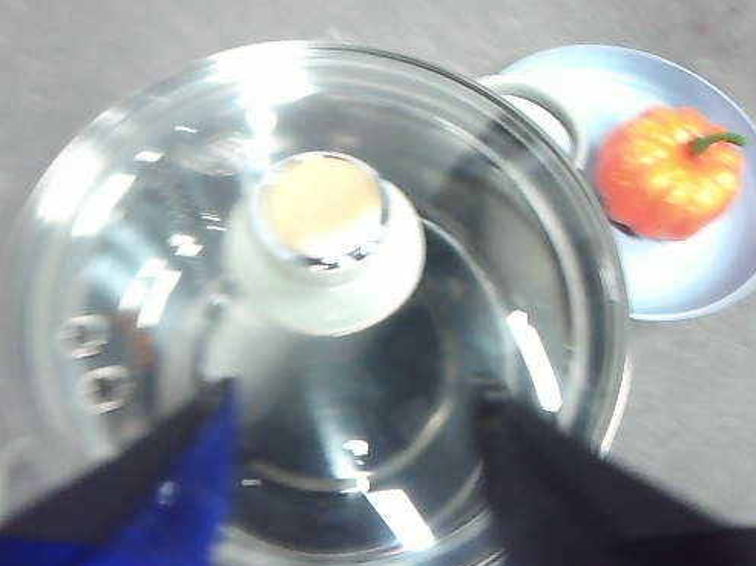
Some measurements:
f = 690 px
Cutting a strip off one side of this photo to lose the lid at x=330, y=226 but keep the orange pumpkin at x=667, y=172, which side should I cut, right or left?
left
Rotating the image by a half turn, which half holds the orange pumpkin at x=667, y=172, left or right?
left
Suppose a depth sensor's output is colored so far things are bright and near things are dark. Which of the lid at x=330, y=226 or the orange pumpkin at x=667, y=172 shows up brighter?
the orange pumpkin
